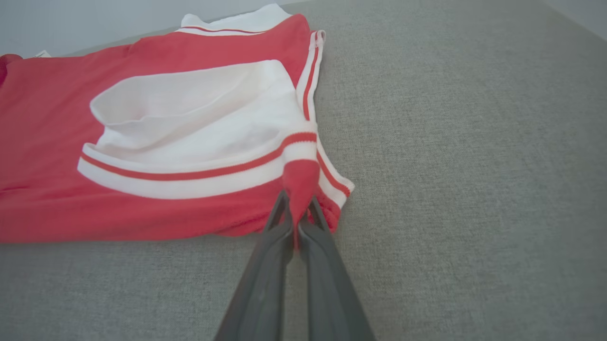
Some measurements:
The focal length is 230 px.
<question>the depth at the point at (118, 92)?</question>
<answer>From the lens, the point at (118, 92) is about 19.7 cm away.</answer>
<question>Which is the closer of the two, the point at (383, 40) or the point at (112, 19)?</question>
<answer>In this photo, of the point at (383, 40) and the point at (112, 19), the one closer to the camera is the point at (383, 40).</answer>
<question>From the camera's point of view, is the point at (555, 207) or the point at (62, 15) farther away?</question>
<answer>Of the point at (62, 15) and the point at (555, 207), the camera is farther from the point at (62, 15).</answer>
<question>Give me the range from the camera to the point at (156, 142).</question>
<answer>The estimated depth of the point at (156, 142) from the camera is 16.8 cm.</answer>
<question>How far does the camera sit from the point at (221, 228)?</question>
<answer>The camera depth at the point at (221, 228) is 13.4 cm.</answer>
